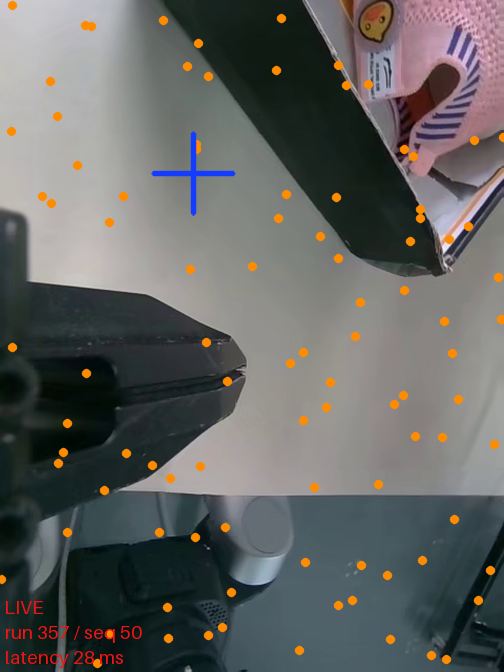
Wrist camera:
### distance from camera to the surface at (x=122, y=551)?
0.359 m.

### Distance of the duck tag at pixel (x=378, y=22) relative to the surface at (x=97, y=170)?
0.148 m.

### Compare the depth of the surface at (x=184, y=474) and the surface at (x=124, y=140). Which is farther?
The surface at (x=184, y=474).

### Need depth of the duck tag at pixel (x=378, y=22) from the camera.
0.191 m.

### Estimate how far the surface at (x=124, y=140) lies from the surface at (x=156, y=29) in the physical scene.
0.046 m.

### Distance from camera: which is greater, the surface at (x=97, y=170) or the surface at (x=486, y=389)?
The surface at (x=486, y=389).

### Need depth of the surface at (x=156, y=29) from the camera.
0.166 m.

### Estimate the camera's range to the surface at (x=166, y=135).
0.176 m.

